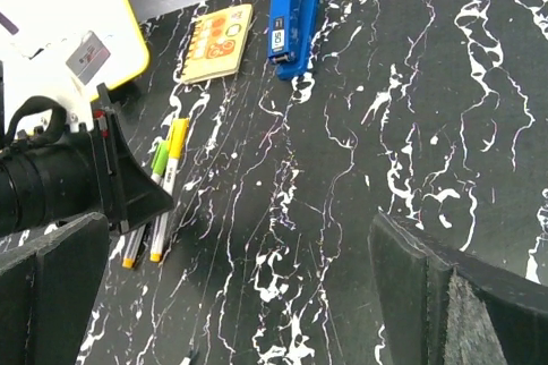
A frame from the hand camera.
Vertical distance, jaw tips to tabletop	19.2 centimetres
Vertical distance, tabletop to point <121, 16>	6.6 centimetres
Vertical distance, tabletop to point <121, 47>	4.8 centimetres
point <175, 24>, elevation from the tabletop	0.0 centimetres
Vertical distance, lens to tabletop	30.7 centimetres
